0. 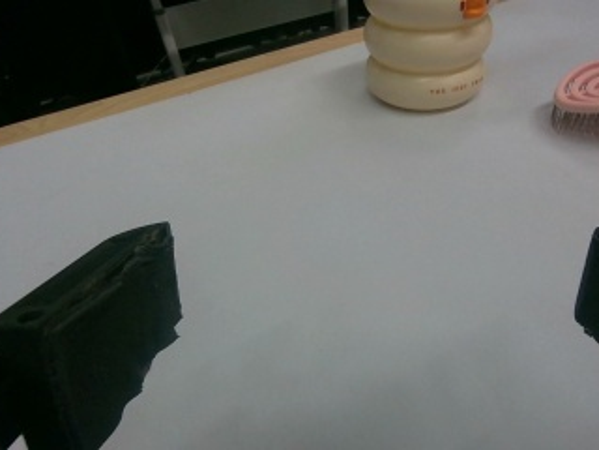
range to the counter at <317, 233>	9.6 inches
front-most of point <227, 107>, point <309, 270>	Point <309, 270>
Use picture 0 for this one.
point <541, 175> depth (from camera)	10.1 inches
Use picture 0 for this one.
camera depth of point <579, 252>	8.1 inches
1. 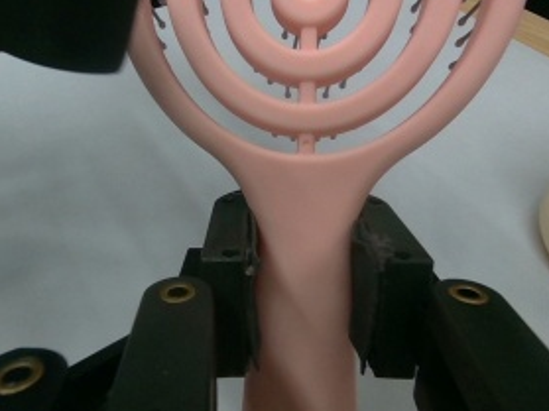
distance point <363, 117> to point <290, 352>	1.9 inches
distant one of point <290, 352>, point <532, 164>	Point <532, 164>
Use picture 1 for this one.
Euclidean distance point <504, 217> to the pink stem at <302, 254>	8.1 inches
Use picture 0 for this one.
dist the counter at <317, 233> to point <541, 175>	6.1 inches
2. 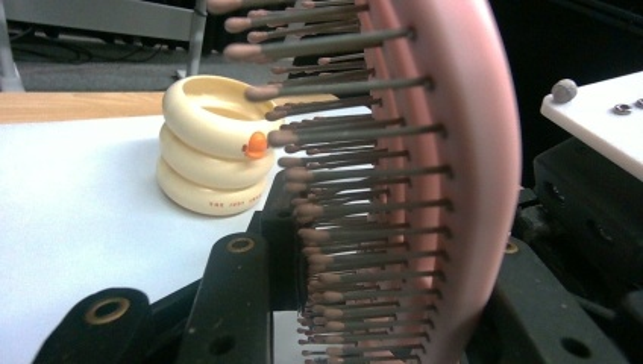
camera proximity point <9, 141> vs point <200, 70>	Point <9, 141>
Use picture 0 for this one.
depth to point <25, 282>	9.7 inches
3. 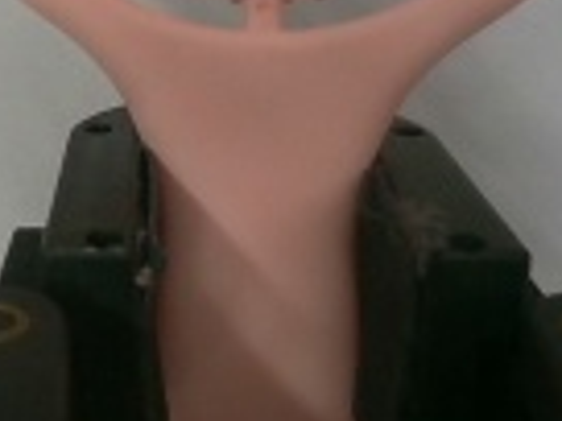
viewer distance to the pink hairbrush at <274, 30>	3.1 inches
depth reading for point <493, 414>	3.2 inches
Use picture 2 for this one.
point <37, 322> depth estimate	7.5 inches
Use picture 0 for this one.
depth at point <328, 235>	9.5 inches
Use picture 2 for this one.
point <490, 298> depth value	2.5 inches
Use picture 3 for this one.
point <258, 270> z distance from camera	3.3 inches
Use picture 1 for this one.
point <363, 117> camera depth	2.9 inches
